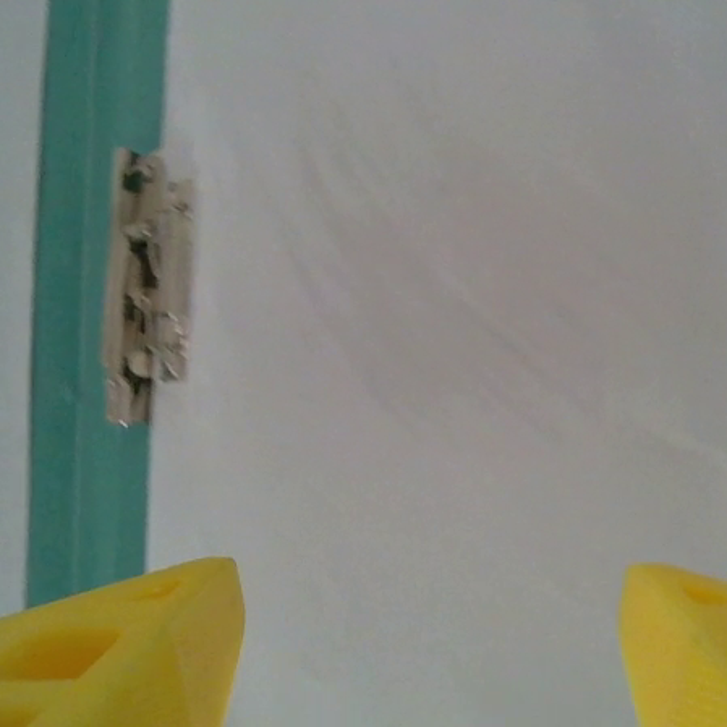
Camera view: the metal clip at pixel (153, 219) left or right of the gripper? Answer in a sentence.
Compared with the jaws, the metal clip is off to the left.

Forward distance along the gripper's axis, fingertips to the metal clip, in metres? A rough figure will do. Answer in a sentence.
Projected onto the approach axis, the distance from the fingertips to the metal clip comes to 0.15 m.

